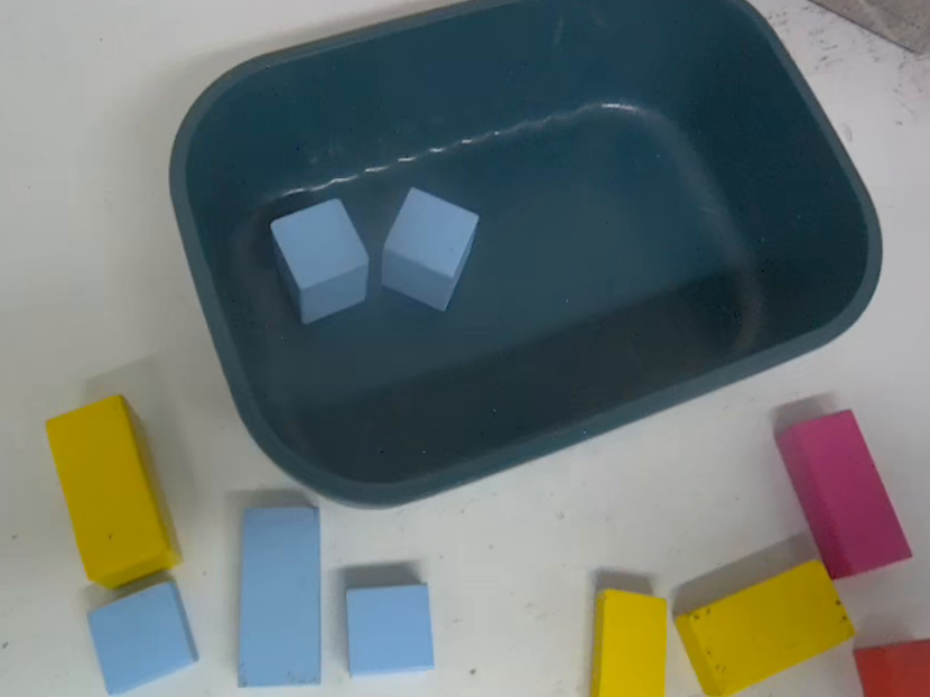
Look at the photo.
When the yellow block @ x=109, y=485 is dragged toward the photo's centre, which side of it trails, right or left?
Left
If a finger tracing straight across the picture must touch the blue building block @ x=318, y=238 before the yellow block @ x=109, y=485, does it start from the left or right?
Right
